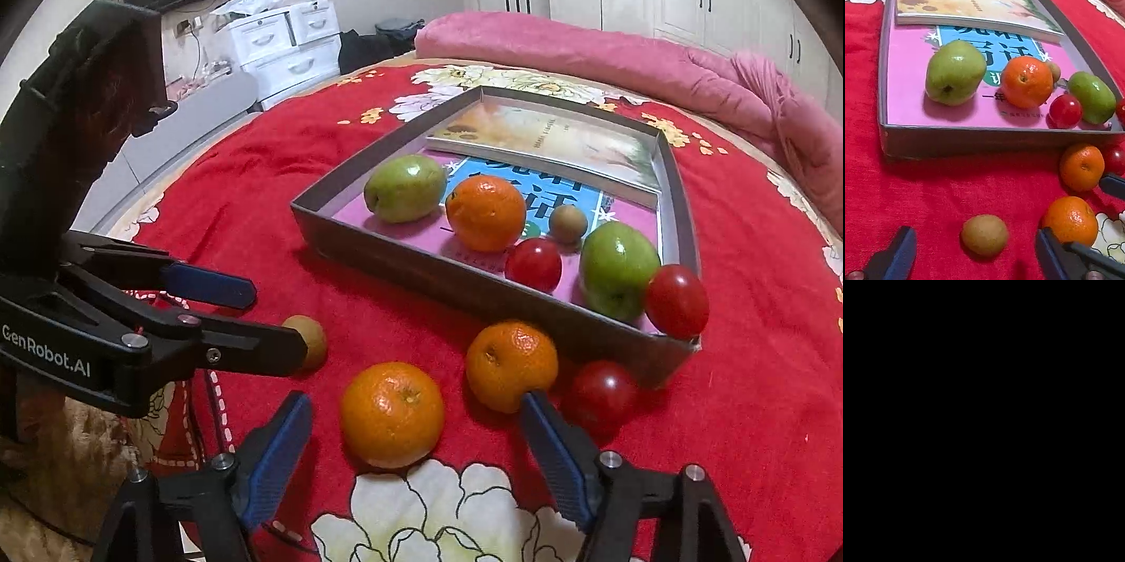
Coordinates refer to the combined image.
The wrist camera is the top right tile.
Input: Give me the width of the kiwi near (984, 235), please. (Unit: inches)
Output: Roughly 1.1 in.
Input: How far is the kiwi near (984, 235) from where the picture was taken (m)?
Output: Roughly 0.126 m.
